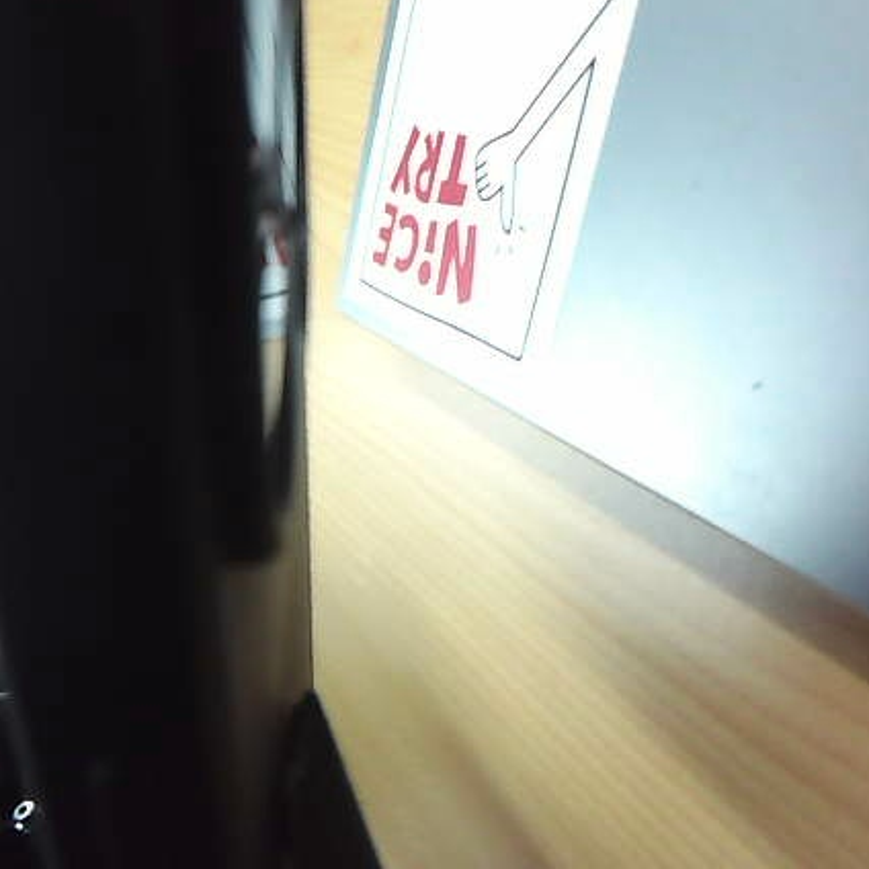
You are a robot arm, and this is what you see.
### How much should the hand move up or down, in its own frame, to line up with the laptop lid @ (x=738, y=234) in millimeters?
up: 25 mm

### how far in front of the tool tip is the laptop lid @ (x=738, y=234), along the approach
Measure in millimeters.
about 72 mm

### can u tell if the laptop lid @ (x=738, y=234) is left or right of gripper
right

